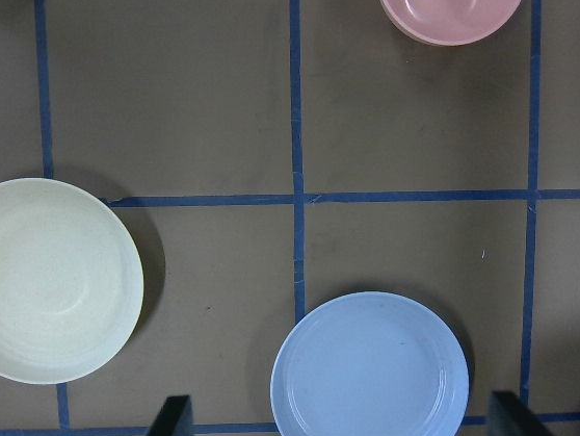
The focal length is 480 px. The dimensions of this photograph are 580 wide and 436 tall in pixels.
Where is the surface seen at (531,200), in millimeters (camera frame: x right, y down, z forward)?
(249, -18, 493)

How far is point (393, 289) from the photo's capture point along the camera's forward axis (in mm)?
499

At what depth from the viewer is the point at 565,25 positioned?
47.9cm

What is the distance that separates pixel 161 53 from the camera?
0.479 m

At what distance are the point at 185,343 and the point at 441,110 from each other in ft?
1.158

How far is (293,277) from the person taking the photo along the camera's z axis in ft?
1.632

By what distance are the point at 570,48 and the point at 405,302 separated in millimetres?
303

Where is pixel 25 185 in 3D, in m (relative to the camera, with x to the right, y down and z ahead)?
(-0.250, -0.030, 0.462)

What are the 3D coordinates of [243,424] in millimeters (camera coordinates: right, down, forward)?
(-49, 219, 509)

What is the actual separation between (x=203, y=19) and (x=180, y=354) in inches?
13.26

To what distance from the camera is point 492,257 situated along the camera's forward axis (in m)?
0.497

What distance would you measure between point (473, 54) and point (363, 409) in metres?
0.380

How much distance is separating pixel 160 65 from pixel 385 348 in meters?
0.364

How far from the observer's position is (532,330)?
504mm

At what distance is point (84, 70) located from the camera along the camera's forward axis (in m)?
0.480

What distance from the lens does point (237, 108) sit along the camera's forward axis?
483 millimetres

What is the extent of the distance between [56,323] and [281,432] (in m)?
0.253

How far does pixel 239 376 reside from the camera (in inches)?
19.86
